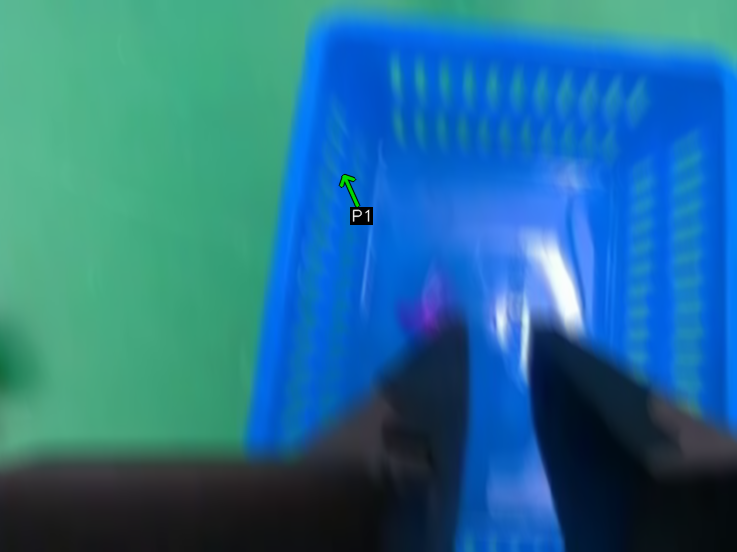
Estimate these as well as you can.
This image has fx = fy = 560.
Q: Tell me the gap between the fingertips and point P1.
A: Approx. 3.1 inches
